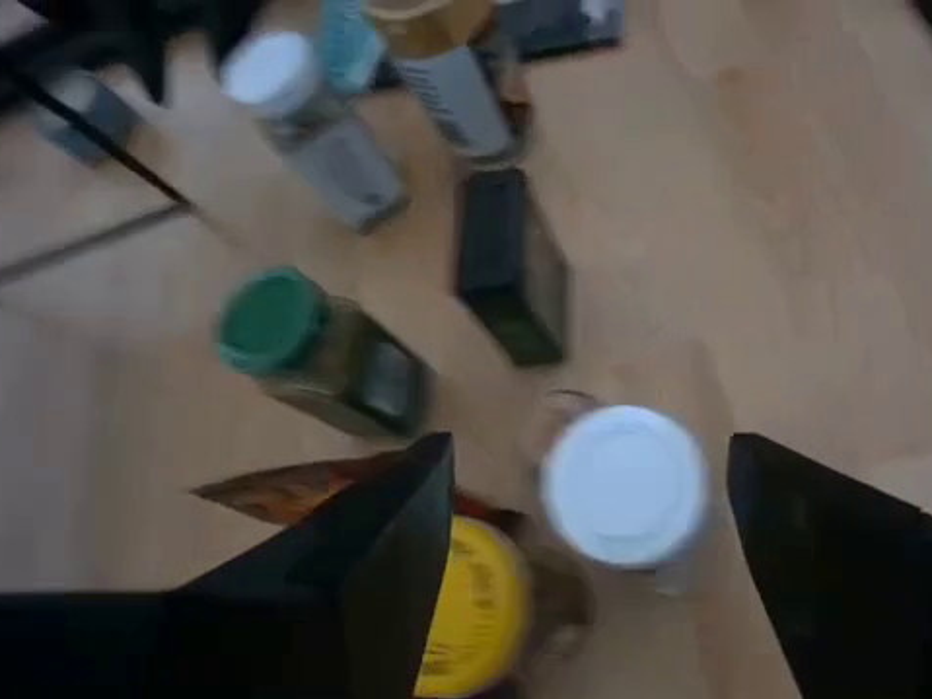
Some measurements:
The real-world width of the white-lidded jar at column 318, row 133 is close to 42 mm.
The real-world width of the white lid at column 623, row 468 is close to 44 mm.
Between the yellow lid at column 477, row 631 and the green lid at column 273, row 318, the one lying at greater depth is the green lid.
